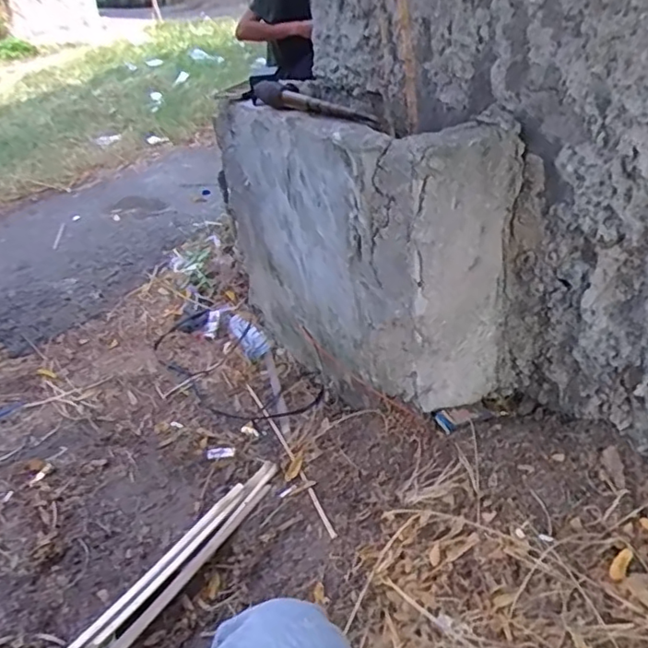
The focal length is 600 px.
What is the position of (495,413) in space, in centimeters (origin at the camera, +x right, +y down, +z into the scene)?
(34.1, 17.8, 119.5)

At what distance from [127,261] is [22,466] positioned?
77.4 cm

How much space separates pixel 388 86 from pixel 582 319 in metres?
0.580

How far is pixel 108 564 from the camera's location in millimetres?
1100

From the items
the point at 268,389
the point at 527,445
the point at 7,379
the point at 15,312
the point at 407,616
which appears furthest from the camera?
the point at 15,312

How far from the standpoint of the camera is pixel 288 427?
129.5 centimetres

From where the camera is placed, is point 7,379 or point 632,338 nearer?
point 632,338

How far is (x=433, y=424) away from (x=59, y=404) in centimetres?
92.6

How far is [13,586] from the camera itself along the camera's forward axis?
1.075m

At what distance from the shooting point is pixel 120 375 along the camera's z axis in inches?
60.87

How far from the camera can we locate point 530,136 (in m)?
0.977

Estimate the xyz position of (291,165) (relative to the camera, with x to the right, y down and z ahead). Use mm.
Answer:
(-60, -296, 1122)

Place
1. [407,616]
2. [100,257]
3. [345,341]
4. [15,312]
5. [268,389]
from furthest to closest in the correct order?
[100,257], [15,312], [268,389], [345,341], [407,616]

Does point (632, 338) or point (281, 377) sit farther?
point (281, 377)

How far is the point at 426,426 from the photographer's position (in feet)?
3.703

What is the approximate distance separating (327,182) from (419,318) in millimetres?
288

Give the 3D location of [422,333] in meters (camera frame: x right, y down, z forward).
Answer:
(0.177, 0.017, 1.078)

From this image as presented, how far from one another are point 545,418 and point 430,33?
0.742m

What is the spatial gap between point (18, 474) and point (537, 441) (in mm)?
1079

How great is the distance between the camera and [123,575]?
1.077 m

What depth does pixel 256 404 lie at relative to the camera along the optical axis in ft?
4.554

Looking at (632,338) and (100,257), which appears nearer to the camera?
(632,338)

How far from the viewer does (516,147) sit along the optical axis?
988mm
